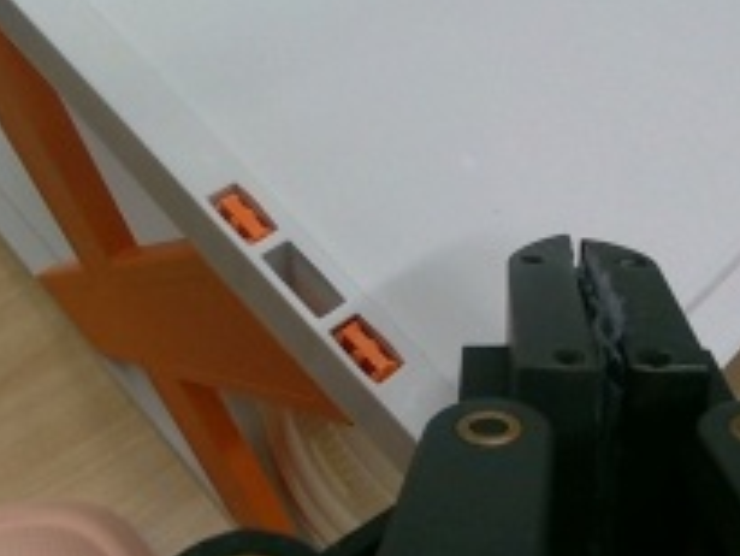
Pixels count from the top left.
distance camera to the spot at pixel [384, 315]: 4.2 inches.
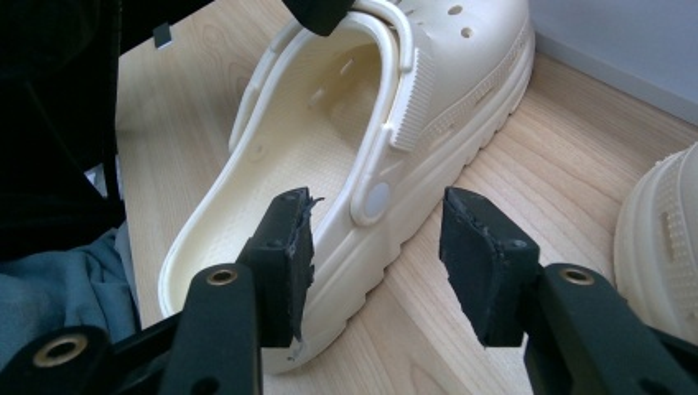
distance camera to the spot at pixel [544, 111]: 8.5 inches.
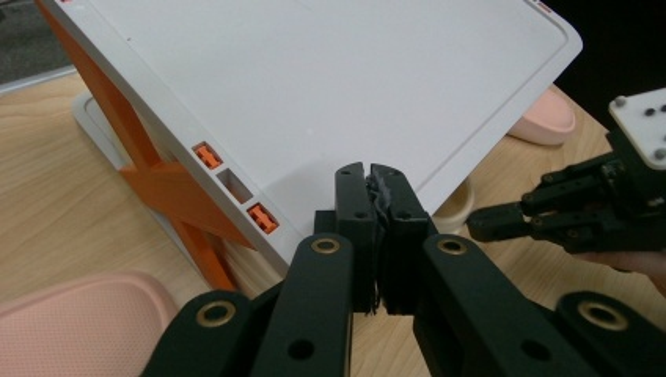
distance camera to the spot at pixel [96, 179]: 10.3 inches.
